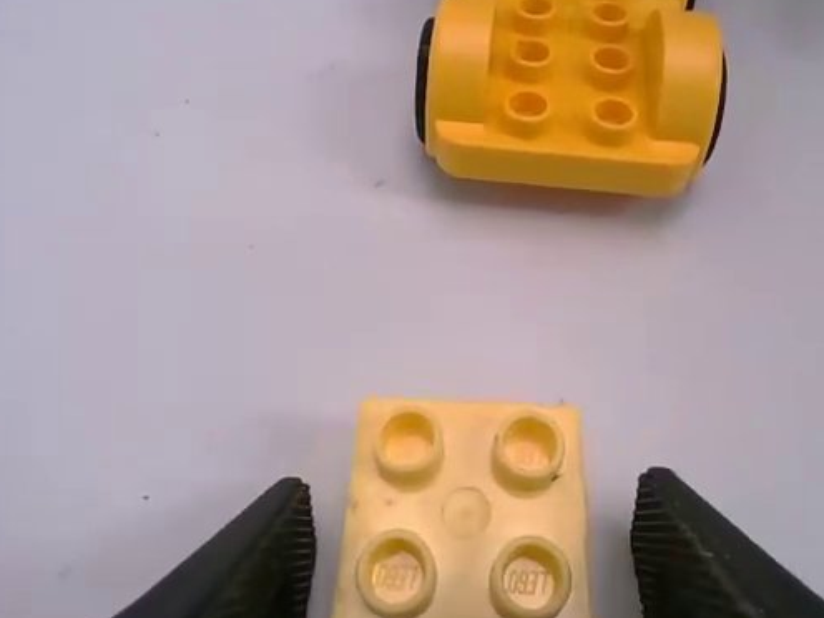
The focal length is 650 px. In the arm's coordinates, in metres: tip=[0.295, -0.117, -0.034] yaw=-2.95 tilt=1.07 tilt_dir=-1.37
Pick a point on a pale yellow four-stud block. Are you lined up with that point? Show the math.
Pale yellow four-stud block: at (467, 509)
Spot straight below the gripper: (474, 510)
Offset right in the picture ≈ -0.001 m
Offset up in the picture ≈ -0.004 m
Picture right, in the arm's axes = (cos(yaw), sin(yaw)) = (cos(-2.95), sin(-2.95)) = (-0.982, -0.190)
Picture up, in the arm's axes = (-sin(yaw), cos(yaw)) = (0.190, -0.982)
Move = offset right × picture right + offset up × picture up = -0.001 × (-0.982, -0.190) + (-0.004) × (0.190, -0.982) = (0.000, 0.004) m
Goal = tip + move = (0.295, -0.117) + (0.000, 0.004) = (0.295, -0.113) m
Length of the move = √(0.000² + 0.004²) = 0.004 m
Lined up (within 0.02 m)? 0.004 < 0.02, so yes
